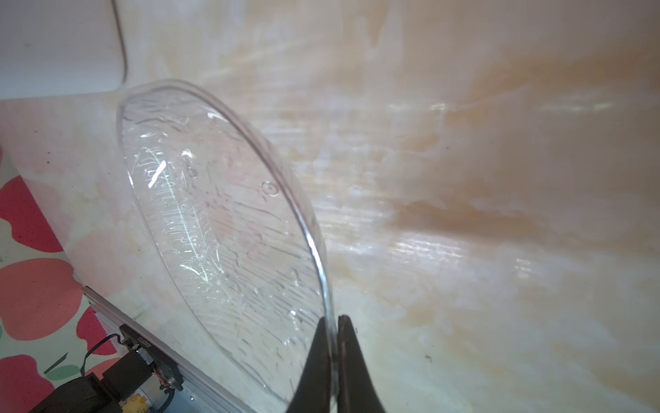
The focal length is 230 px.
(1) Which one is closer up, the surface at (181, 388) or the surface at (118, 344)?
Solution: The surface at (181, 388) is the nearer one.
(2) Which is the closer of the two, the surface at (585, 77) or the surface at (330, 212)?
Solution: Going with the surface at (585, 77).
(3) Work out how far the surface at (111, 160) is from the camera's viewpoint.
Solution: Estimated at 241 millimetres.
